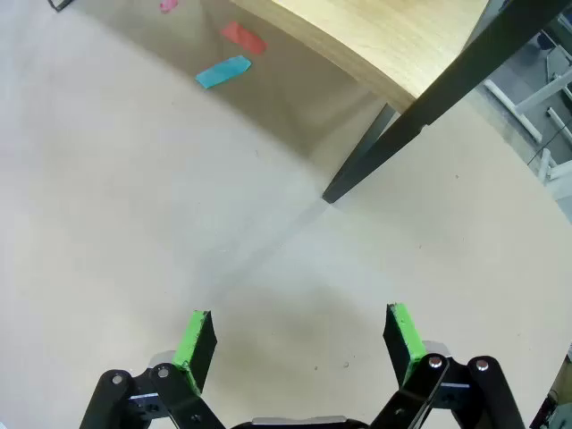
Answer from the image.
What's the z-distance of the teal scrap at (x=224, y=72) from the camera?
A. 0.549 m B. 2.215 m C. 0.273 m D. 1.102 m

C

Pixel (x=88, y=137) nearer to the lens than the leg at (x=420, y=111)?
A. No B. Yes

A

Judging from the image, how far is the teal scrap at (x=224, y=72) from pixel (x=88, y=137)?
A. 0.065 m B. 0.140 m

B

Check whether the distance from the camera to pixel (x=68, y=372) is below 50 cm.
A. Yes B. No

A

